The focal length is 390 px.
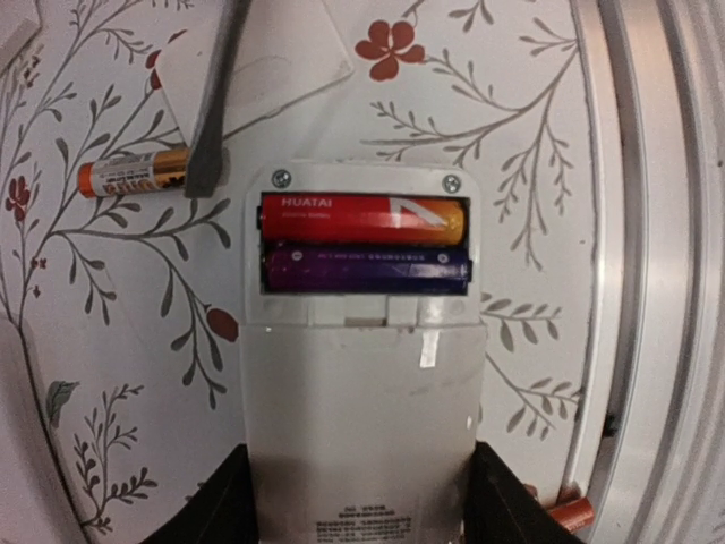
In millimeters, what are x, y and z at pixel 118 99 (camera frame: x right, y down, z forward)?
(-73, -51, 94)

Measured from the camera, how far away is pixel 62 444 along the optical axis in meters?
0.102

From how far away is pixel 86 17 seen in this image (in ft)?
0.302

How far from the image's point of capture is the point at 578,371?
0.097m

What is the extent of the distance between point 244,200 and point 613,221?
0.102m

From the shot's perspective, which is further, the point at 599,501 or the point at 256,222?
the point at 599,501

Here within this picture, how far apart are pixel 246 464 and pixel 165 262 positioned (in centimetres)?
5.7

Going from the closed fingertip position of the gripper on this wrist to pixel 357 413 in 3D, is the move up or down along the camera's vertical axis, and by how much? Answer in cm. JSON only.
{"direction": "up", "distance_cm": 2.0}

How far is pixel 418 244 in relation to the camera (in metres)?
0.082

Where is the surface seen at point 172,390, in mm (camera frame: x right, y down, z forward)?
(-54, 36, 99)

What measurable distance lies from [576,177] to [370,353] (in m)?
0.073

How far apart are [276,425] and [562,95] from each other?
0.113 m

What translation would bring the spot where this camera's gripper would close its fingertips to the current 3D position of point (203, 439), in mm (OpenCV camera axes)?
(-46, -1, 6)

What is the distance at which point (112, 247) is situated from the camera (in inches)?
3.81

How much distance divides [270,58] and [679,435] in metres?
0.180

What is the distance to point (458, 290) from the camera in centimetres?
8.3

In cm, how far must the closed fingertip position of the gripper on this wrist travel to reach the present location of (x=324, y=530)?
2.1

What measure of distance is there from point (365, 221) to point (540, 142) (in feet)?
0.181

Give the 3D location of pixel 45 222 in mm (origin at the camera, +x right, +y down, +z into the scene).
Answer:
(-102, -14, 97)

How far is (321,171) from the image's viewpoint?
7.9 centimetres

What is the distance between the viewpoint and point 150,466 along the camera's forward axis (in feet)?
0.333

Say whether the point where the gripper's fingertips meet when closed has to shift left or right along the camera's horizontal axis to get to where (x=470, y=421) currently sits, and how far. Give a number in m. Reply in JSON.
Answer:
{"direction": "right", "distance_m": 0.025}

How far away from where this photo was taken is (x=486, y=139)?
0.093 metres
